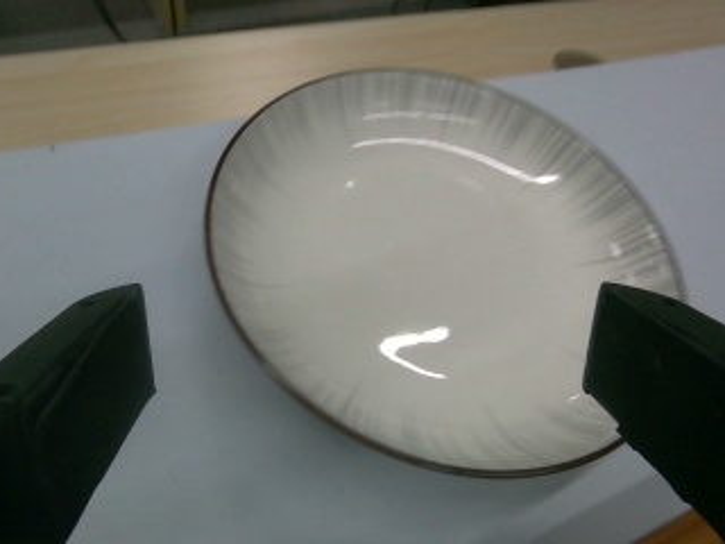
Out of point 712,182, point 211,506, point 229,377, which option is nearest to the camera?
point 211,506

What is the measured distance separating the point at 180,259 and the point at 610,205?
0.186 m

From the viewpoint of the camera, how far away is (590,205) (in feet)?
0.757

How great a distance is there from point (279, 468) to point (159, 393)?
0.047 metres

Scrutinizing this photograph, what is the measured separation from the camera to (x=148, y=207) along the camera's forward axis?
0.652 ft

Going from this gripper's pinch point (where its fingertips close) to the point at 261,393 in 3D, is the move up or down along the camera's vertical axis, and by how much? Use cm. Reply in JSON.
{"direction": "down", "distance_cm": 3.5}

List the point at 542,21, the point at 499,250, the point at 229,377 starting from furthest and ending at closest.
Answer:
the point at 542,21 → the point at 499,250 → the point at 229,377

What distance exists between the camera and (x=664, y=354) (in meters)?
0.078

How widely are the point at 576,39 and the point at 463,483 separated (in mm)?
361

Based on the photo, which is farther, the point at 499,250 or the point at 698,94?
the point at 698,94

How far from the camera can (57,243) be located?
18.0cm

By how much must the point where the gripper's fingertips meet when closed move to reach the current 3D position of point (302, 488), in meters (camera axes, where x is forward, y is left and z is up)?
(0.041, 0.018, -0.061)

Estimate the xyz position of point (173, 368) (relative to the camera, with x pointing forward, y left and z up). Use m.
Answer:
(0.166, 0.066, -0.034)

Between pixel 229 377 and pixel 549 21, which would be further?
pixel 549 21

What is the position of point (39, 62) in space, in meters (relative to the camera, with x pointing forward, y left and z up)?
(0.263, 0.184, 0.120)

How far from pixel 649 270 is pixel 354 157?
5.14 inches

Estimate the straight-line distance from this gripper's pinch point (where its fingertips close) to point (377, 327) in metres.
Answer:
0.079

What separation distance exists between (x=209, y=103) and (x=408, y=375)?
193mm

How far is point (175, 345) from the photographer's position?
17.0 centimetres

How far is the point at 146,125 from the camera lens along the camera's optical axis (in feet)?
0.838

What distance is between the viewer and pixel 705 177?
0.291 m

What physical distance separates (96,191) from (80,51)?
0.136 m

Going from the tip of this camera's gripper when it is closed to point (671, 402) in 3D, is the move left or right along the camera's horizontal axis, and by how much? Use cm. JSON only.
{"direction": "right", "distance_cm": 4.7}

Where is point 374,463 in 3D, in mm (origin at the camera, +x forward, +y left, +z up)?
(164, -4, -64)

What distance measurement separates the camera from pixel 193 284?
0.185 m

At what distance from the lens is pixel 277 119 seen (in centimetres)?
20.5
